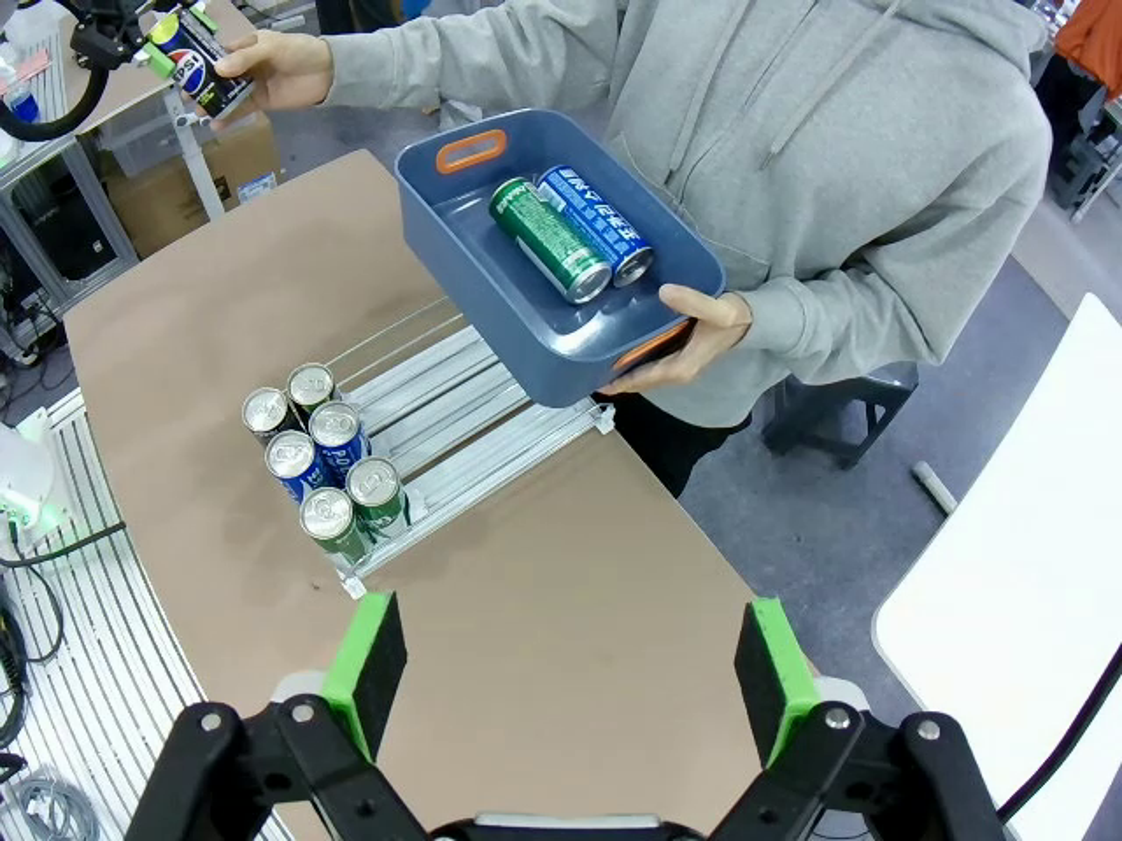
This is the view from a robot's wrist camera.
Tell me the distance from the viewpoint to the green can at (x=574, y=267). (Unit: centimeters) No need to be exact. 54
Tell me how wide the green can at (x=574, y=267) is. (Unit: centimeters) No need to be exact. 5
